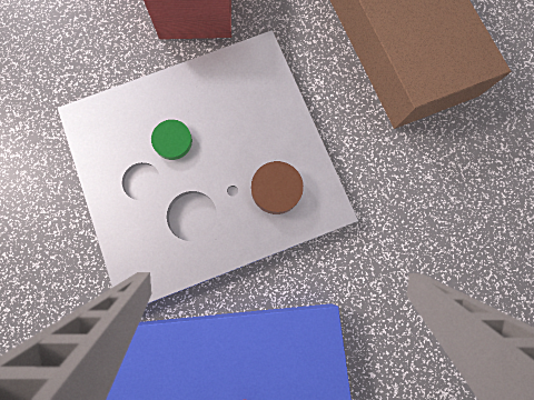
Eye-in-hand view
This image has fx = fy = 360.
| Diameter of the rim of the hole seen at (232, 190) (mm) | 9 millimeters |
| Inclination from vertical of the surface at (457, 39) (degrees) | 90° |
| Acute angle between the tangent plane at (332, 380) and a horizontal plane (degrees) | 0° |
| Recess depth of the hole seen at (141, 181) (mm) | 5 millimeters |
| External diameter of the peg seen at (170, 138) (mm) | 32 millimeters |
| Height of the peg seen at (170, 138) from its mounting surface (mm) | 7 millimeters |
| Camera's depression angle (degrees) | 79° |
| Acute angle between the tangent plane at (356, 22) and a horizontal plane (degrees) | 90° |
